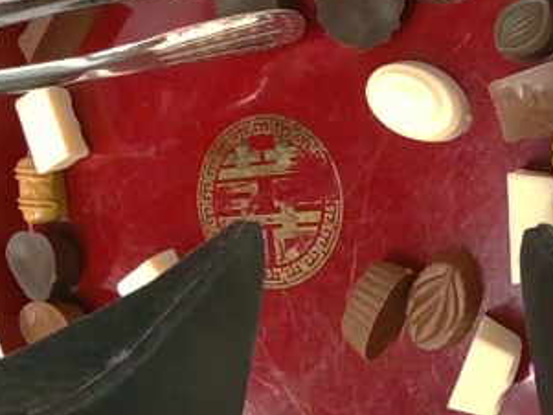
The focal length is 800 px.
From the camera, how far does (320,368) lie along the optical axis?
0.320 m

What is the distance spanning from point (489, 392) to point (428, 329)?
31 mm

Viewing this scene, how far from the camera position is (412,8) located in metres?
0.281

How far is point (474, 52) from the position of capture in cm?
27.0

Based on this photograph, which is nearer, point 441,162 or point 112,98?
point 441,162

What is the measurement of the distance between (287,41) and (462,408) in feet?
0.495

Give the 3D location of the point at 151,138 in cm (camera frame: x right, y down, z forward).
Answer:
(-5.3, -3.1, 35.8)

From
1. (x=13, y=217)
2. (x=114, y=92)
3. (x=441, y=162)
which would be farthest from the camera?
(x=13, y=217)

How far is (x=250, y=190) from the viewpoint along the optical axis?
1.082ft

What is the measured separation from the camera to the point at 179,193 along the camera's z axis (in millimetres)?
352

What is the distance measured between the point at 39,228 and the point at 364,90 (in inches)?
7.13

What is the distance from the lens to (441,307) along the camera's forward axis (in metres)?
0.271

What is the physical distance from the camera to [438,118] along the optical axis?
269 millimetres

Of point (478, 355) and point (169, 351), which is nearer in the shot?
point (169, 351)

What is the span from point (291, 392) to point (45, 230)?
0.145 metres

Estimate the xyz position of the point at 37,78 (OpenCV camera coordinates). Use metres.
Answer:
(-0.081, -0.045, 0.285)

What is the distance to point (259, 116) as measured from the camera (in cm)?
32.4

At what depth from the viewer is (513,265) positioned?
25.3 cm

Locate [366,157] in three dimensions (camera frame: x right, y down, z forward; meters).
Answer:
(0.035, -0.019, 0.298)

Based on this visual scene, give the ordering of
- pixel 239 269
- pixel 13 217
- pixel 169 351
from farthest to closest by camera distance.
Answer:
pixel 13 217
pixel 239 269
pixel 169 351

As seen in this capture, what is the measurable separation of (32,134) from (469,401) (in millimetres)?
229
